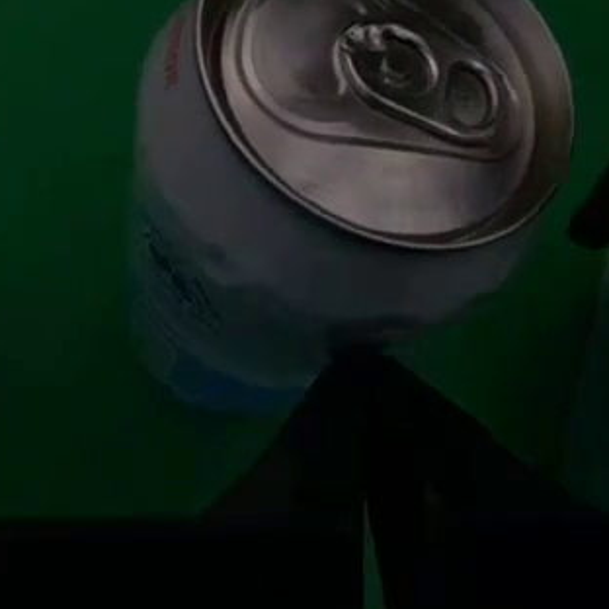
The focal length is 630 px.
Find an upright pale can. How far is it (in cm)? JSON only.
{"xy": [336, 172], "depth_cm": 8.0}
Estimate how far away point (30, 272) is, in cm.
18.0
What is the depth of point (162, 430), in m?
0.174
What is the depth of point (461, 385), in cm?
19.9
